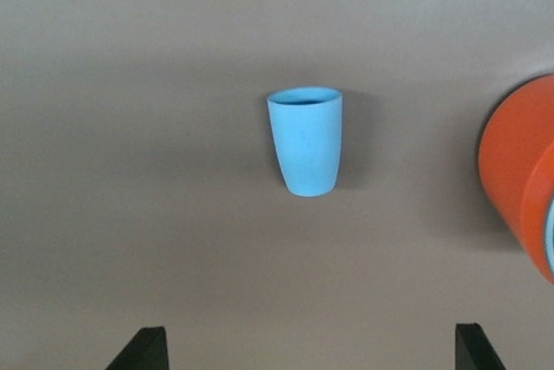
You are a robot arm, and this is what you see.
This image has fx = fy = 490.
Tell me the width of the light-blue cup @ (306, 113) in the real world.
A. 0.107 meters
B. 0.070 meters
B.
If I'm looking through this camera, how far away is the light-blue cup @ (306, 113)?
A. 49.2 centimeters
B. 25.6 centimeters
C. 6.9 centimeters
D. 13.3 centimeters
A.
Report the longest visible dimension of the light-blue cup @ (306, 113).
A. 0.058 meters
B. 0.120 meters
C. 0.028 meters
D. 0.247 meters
B.
